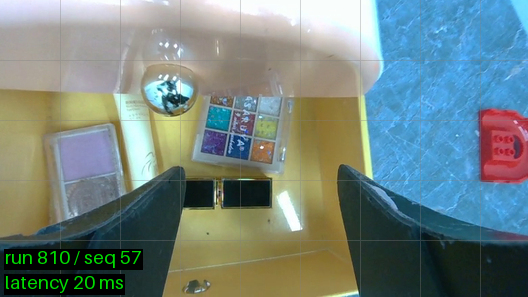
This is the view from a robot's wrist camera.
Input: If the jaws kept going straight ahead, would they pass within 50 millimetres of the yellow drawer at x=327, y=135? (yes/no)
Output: no
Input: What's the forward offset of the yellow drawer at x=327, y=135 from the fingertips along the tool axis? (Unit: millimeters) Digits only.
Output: 61
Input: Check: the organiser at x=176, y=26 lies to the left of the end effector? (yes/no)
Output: yes
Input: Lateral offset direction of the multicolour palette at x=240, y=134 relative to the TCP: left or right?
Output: left
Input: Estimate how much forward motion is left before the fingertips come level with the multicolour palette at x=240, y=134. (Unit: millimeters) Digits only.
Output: 66
